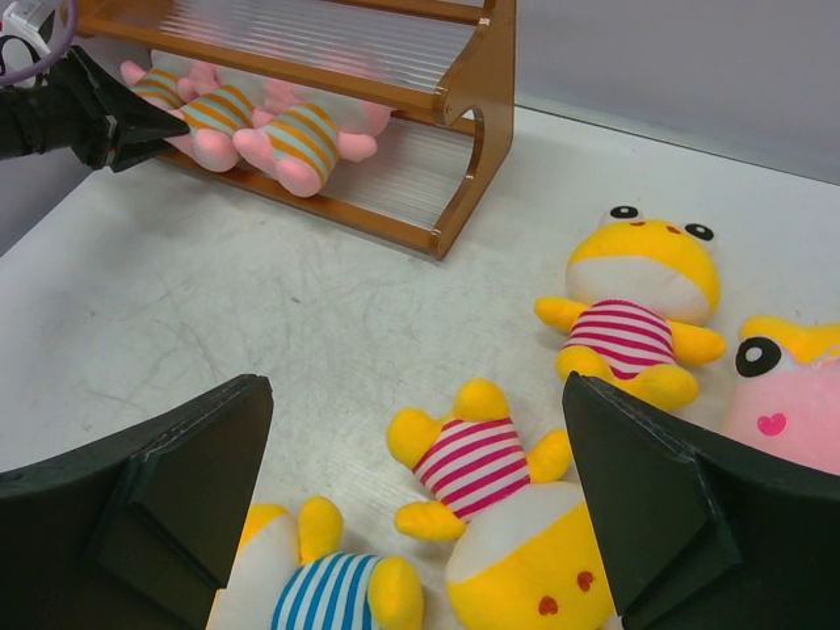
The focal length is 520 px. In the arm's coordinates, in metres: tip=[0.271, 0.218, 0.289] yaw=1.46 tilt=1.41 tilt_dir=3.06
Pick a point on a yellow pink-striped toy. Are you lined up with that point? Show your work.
Yellow pink-striped toy: pixel (479, 466)
Where the gripper would land if lowered straight down: (469, 516)
Offset right in the image ≈ 0.010 m
Offset up in the image ≈ 0.031 m
Image right, in the arm's axes = (cos(yaw), sin(yaw)) = (cos(1.46), sin(1.46)) = (0.111, 0.994)
Image up, in the arm's axes = (-sin(yaw), cos(yaw)) = (-0.994, 0.111)
Move = offset right × image right + offset up × image up = 0.010 × (0.111, 0.994) + 0.031 × (-0.994, 0.111) = (-0.030, 0.013) m
New position = tip + move = (0.271, 0.218) + (-0.030, 0.013) = (0.241, 0.231) m
Distance to move = √((-0.030)² + 0.013²) = 0.033 m
Lined up (within 0.02 m)? 0.033 ≥ 0.02, so no
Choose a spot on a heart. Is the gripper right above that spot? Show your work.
Heart: pixel (772, 424)
Where the gripper would land if lowered straight down: (469, 516)
Offset right in the image ≈ 0.178 m
Offset up in the image ≈ 0.035 m
Image right, in the arm's axes = (cos(yaw), sin(yaw)) = (cos(1.46), sin(1.46)) = (0.111, 0.994)
Image up, in the arm's axes = (-sin(yaw), cos(yaw)) = (-0.994, 0.111)
Move = offset right × image right + offset up × image up = 0.178 × (0.111, 0.994) + 0.035 × (-0.994, 0.111) = (-0.015, 0.181) m
New position = tip + move = (0.271, 0.218) + (-0.015, 0.181) = (0.256, 0.399) m
Distance to move = √((-0.015)² + 0.181²) = 0.182 m
Lined up (within 0.02 m)? 0.182 ≥ 0.02, so no
